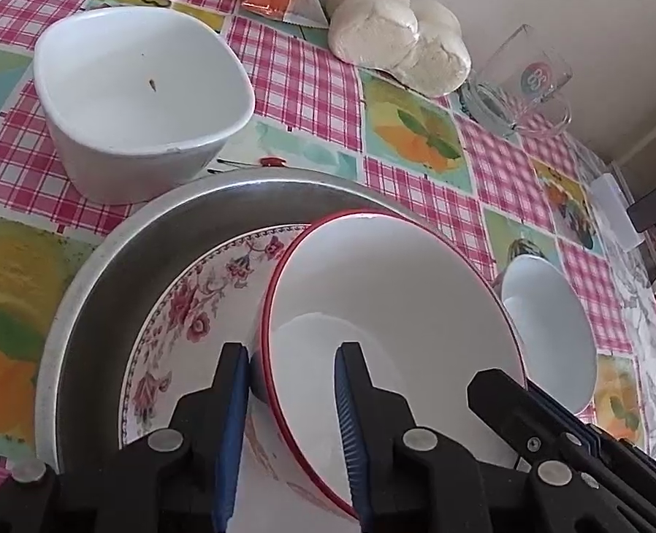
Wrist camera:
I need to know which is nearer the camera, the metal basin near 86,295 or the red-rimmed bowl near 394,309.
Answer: The metal basin
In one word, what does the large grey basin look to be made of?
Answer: Metal
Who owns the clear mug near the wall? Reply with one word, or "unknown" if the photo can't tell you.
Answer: Unknown
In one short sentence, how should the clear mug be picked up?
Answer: Hold it gently by its handle or sides and keep it steady, as it may break if dropped.
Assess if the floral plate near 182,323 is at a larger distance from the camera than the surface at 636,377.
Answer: No
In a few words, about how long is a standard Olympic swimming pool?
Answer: About 50 metres
